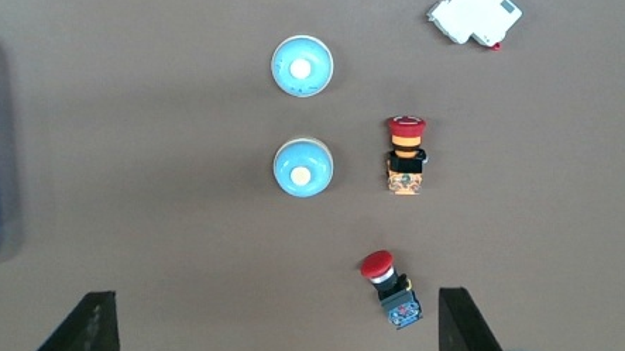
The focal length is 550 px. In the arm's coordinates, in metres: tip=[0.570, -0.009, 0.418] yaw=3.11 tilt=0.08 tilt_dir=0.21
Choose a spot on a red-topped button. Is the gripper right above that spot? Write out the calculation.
Red-topped button: at (377, 264)
Going straight down, the gripper lands at: (329, 103)
Offset right in the image ≈ 0.050 m
Offset up in the image ≈ -0.171 m
Image right, in the arm's axes = (cos(yaw), sin(yaw)) = (cos(3.11), sin(3.11)) = (-1.000, 0.032)
Image up, in the arm's axes = (-sin(yaw), cos(yaw)) = (-0.032, -1.000)
Move = offset right × image right + offset up × image up = 0.050 × (-1.000, 0.032) + (-0.171) × (-0.032, -1.000) = (-0.045, 0.173) m
Target = tip + move = (0.570, -0.009) + (-0.045, 0.173) = (0.525, 0.164) m
Length of the move = √((-0.045)² + 0.173²) = 0.179 m
Lined up (within 0.02 m)? 0.179 ≥ 0.02, so no
